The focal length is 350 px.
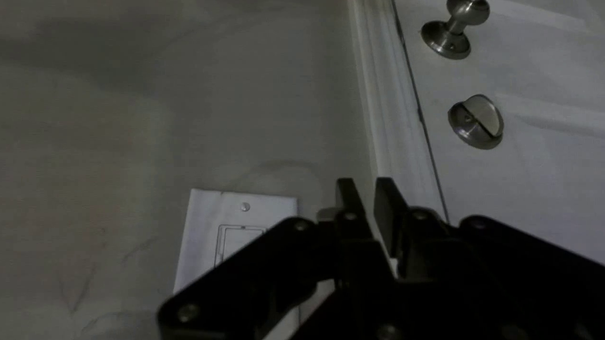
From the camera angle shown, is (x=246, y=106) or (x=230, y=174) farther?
(x=246, y=106)

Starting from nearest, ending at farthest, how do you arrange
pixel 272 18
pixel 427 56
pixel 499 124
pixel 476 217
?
pixel 476 217 → pixel 499 124 → pixel 272 18 → pixel 427 56

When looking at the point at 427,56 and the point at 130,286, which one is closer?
the point at 130,286

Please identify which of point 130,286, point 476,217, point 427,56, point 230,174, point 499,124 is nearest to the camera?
point 476,217

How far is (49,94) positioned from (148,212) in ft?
0.436

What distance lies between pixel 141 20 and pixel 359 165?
0.257m

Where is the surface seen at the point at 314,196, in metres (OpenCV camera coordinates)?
(0.010, 0.021, 0.286)

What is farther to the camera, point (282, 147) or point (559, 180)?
point (559, 180)

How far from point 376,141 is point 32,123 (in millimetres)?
277

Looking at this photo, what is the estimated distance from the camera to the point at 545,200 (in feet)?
1.184

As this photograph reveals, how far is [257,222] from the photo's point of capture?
0.852 ft

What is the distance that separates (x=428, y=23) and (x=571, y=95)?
22.1 cm

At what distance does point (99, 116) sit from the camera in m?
0.281

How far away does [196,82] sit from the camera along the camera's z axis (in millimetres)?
324

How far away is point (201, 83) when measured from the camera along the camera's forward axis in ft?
1.064

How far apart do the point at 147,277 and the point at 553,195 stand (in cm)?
39.4

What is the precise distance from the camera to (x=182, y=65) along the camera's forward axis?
33.1cm

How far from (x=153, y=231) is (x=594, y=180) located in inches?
18.29

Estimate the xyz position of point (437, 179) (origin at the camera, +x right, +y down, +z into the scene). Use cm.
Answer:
(13.1, 0.9, 33.8)

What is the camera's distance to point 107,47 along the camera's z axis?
31.9cm

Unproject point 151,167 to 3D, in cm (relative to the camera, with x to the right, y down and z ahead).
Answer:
(-11.5, -0.2, 26.8)

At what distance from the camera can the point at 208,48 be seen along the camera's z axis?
0.351m

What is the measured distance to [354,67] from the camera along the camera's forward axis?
0.392 meters
